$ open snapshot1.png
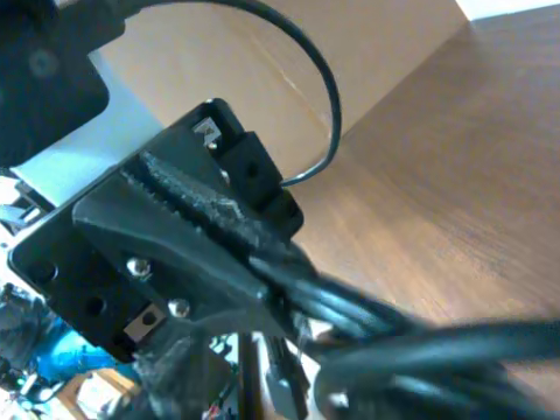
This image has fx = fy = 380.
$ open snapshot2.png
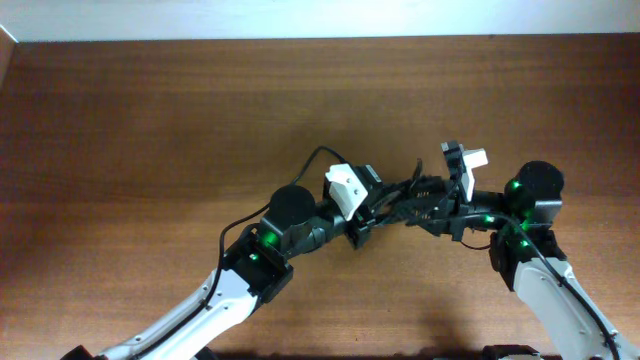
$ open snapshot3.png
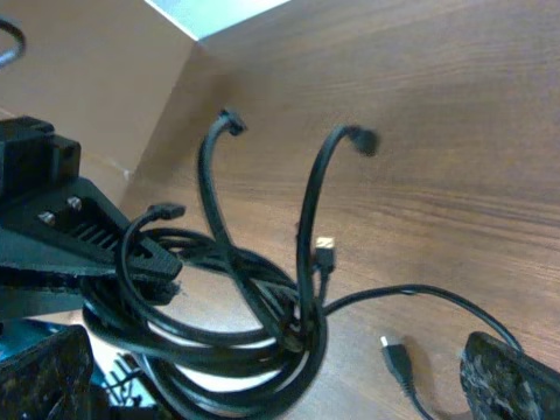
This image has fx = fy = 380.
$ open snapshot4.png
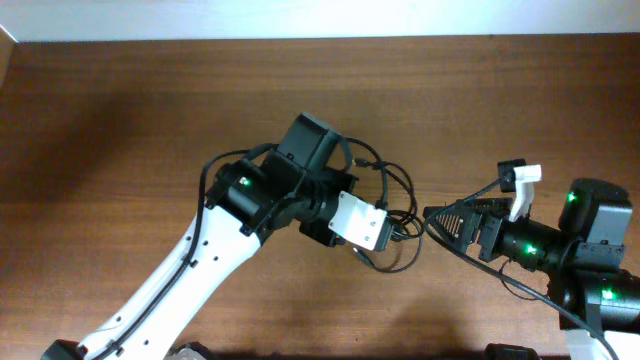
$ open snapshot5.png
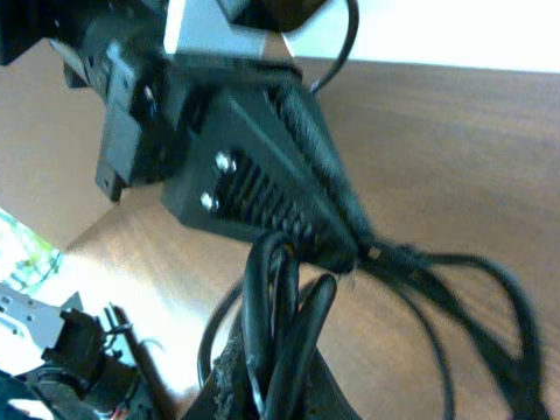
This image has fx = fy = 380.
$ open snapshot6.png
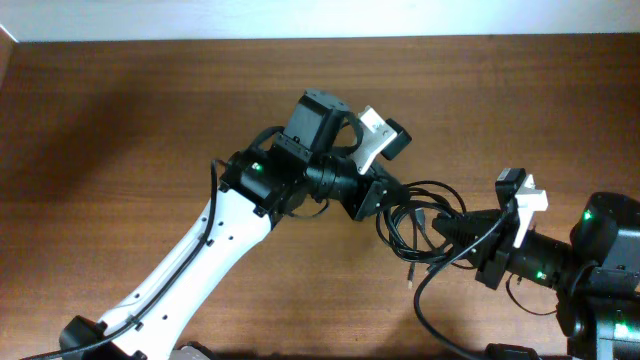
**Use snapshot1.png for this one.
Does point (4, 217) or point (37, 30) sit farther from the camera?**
The farther one is point (4, 217).

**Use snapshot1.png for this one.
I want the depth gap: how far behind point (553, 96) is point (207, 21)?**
Point (207, 21) sits 35.5 centimetres further back.

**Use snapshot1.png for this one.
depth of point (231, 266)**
Close to 8.7 centimetres.

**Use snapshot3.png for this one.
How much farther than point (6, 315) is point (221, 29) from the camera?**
79.1 centimetres, approximately.

